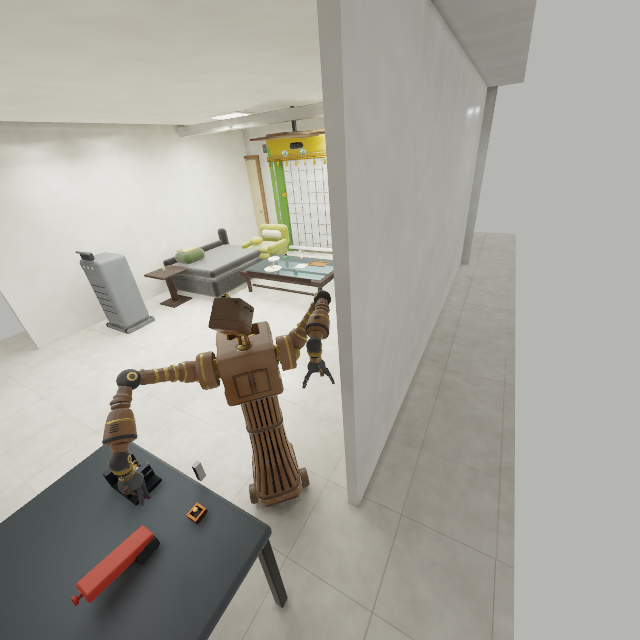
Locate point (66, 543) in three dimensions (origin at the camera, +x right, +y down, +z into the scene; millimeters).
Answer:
(-1217, 1073, 1448)

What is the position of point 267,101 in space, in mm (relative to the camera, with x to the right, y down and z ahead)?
(-750, -3121, 4306)

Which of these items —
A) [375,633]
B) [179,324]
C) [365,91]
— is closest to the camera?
[365,91]

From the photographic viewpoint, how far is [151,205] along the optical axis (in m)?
5.79

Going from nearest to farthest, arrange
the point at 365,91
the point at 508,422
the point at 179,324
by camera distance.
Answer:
1. the point at 365,91
2. the point at 508,422
3. the point at 179,324

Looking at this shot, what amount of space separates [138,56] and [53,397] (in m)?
3.74

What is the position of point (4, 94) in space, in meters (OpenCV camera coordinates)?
(-2.824, -2.018, 2.698)

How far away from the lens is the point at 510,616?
1679 mm

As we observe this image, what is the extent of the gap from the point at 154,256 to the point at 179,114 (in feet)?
8.49

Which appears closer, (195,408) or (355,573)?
(355,573)

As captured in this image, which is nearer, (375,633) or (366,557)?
(375,633)

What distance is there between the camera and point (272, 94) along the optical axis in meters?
3.83

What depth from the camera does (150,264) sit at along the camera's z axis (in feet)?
19.60

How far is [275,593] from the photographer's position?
5.555 feet

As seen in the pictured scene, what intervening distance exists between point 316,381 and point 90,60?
326.7 centimetres

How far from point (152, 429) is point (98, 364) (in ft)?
6.01

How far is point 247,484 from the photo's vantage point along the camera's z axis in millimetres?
2481

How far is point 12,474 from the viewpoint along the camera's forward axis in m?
2.75

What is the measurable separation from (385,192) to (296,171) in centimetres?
622.7

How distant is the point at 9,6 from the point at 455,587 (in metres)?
3.72

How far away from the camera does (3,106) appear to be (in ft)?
10.30

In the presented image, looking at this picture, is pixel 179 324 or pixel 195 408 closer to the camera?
pixel 195 408

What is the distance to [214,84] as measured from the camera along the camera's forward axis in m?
3.04
